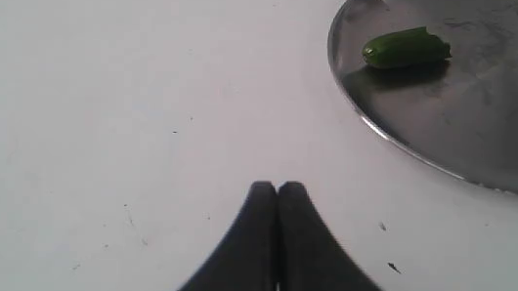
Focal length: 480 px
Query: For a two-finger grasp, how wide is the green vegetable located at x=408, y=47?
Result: 2.6cm
